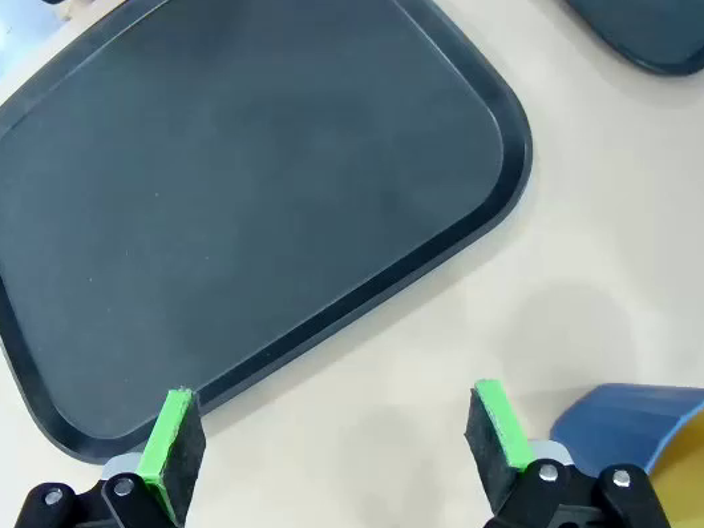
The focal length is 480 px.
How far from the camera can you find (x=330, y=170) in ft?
0.86

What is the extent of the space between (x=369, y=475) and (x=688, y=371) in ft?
0.65

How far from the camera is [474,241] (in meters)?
0.25

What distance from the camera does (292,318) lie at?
0.25m

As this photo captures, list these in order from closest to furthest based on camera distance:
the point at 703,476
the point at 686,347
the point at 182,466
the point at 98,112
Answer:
the point at 182,466
the point at 703,476
the point at 686,347
the point at 98,112

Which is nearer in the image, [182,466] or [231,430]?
[182,466]

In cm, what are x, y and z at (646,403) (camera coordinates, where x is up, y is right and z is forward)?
(-5.6, 12.0, 16.5)

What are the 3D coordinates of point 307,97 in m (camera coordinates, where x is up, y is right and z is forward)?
(0.097, -0.025, 0.268)

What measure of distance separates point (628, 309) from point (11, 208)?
403mm

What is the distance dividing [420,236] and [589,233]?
9.8cm

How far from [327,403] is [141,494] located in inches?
6.61

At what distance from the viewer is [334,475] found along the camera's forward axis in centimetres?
24.4

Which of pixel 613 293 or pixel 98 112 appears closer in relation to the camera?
pixel 613 293

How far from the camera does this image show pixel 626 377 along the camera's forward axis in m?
0.24

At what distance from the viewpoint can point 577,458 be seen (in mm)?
192

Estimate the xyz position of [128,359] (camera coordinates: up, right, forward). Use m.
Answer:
(-0.056, -0.130, 0.257)

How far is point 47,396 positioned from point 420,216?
0.26 m

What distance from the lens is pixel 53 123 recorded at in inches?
11.11

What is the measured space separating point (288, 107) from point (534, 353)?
0.20 metres

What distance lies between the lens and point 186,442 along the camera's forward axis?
0.12 metres

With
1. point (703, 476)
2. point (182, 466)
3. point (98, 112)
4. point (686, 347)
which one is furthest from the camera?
point (98, 112)

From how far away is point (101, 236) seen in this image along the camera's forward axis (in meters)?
0.27

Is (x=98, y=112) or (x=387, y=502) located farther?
(x=98, y=112)
